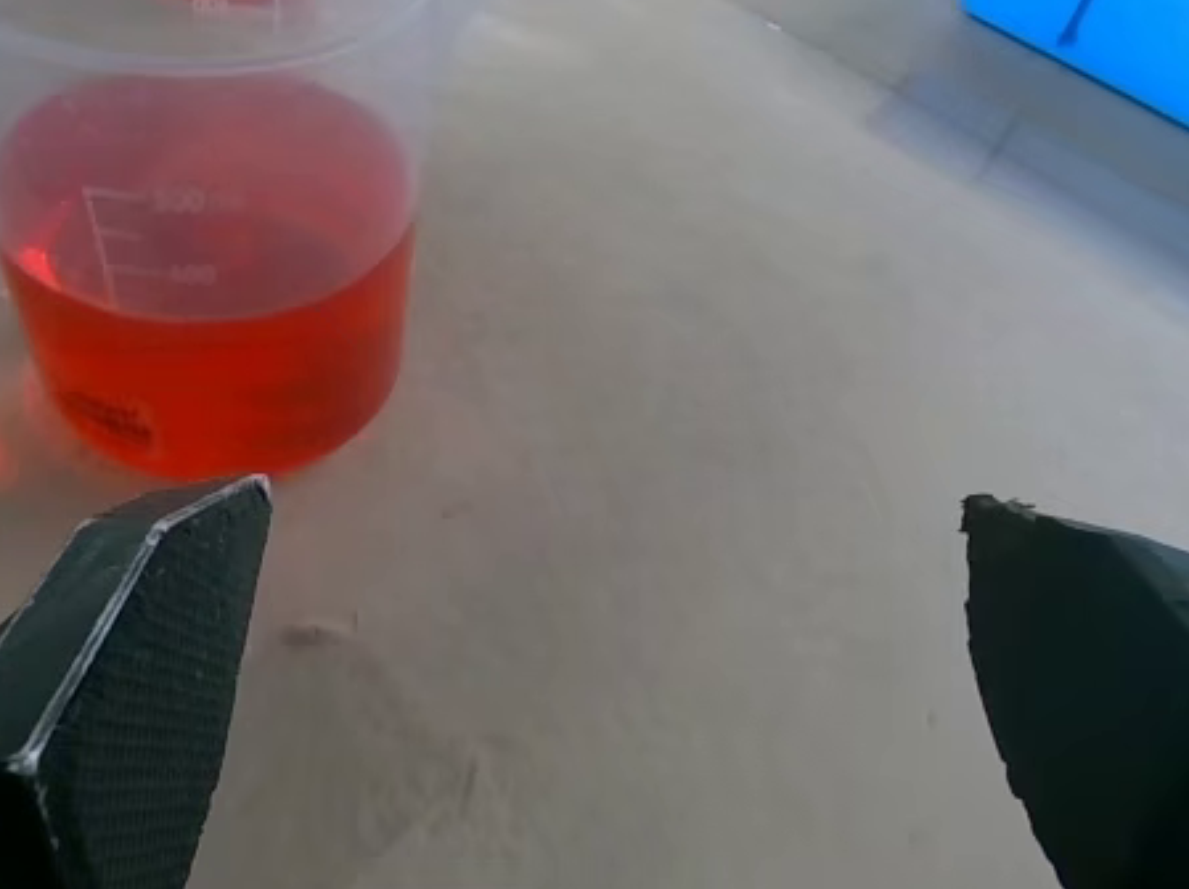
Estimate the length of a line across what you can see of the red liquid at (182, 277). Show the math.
Real size: about 7.0 cm
Endpoints: (9, 277), (406, 277)
Apparent size = 406 - 9 = 397 px
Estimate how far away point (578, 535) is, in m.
0.218
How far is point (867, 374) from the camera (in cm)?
26.4
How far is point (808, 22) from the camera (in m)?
0.375
